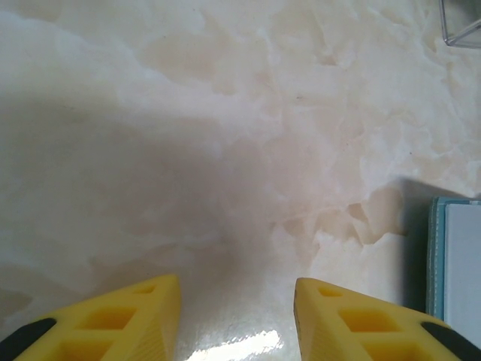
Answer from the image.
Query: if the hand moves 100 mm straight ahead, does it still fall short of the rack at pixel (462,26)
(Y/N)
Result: Y
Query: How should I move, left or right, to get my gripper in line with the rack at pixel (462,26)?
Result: right
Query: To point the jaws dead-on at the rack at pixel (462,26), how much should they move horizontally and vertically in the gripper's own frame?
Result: 145 mm to the right and 80 mm up
